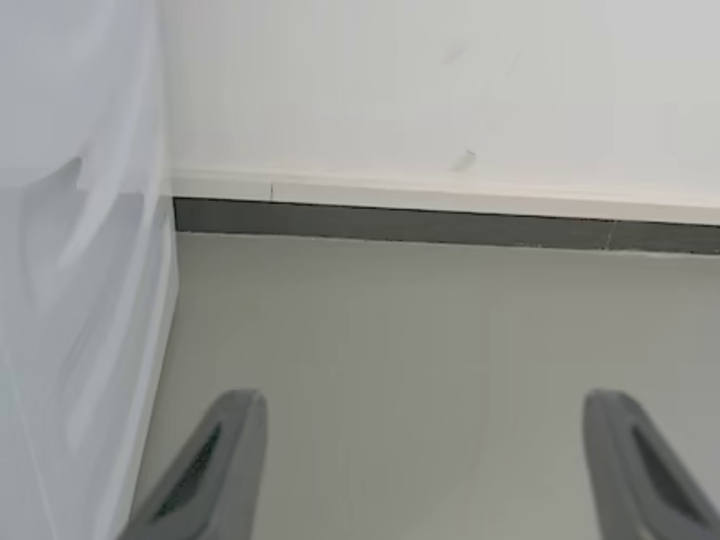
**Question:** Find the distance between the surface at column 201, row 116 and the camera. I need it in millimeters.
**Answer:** 896 mm

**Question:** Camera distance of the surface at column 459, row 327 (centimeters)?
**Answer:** 84.9 cm

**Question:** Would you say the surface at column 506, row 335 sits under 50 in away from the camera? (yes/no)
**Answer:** yes

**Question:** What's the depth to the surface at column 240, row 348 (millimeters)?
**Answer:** 804 mm

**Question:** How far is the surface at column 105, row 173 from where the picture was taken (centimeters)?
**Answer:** 54.6 cm

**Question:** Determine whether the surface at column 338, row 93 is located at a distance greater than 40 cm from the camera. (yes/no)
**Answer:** yes

